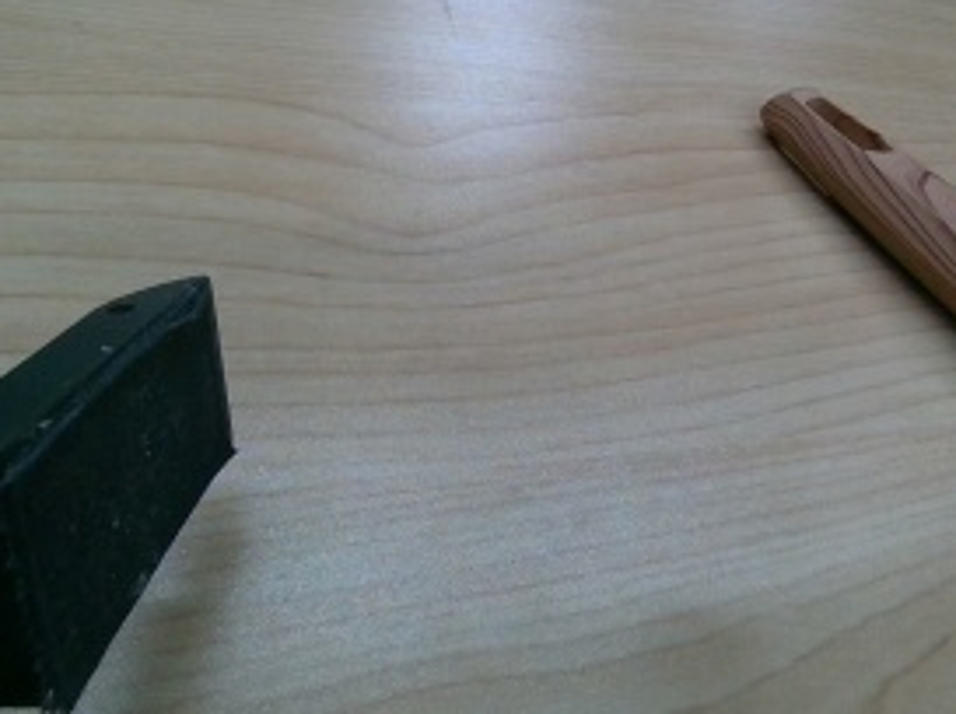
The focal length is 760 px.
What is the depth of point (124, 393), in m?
0.070
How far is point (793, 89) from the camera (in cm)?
20.4
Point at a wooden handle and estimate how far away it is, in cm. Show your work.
Pixel: (905, 204)
Endpoints: (885, 249), (941, 177)
Size in the image = sqrt((941 - 885)^2 + (249 - 177)^2) = 91 px
Real size ≈ 1.9 cm
Distance from the camera = focal length * real size / size in the image = 760 * 1.9 / 91 = 15.9 cm
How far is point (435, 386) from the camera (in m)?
0.126
